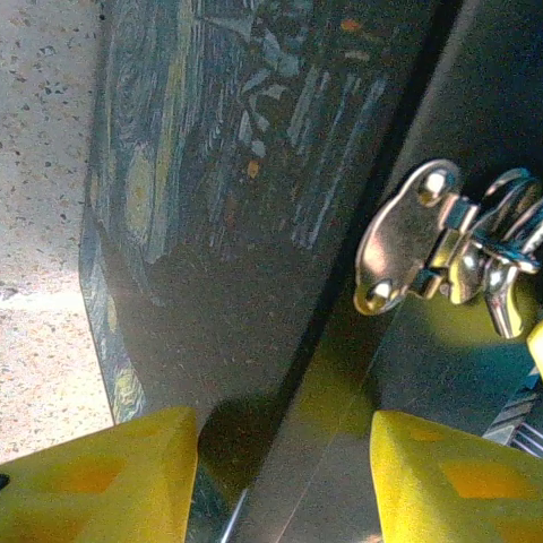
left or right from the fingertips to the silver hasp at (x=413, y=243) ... Right.
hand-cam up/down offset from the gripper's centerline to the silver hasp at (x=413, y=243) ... Up 2 inches.
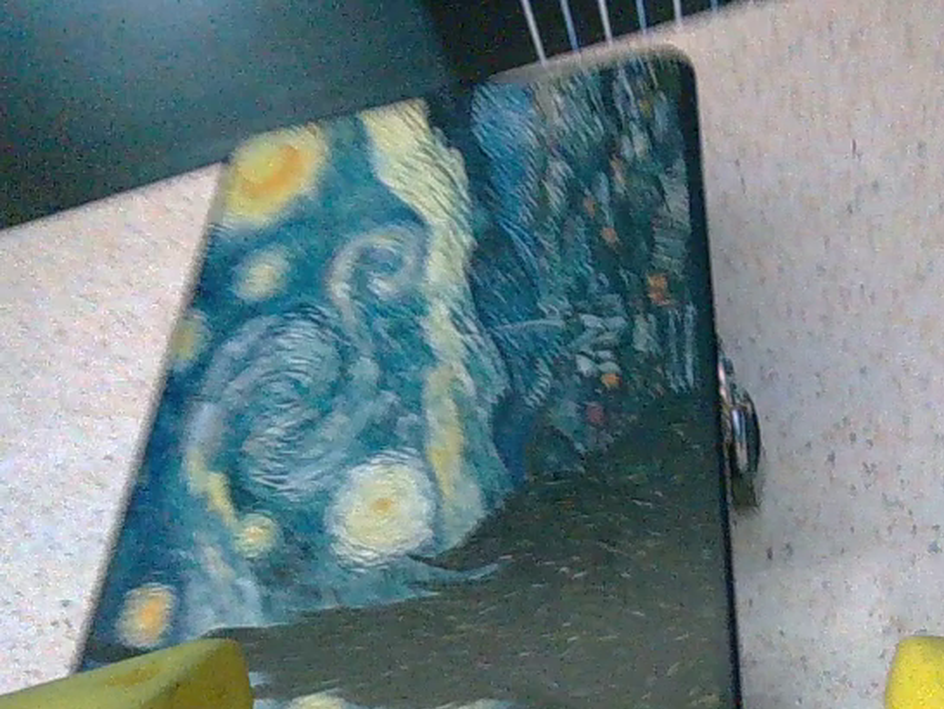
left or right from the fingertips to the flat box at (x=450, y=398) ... Left.
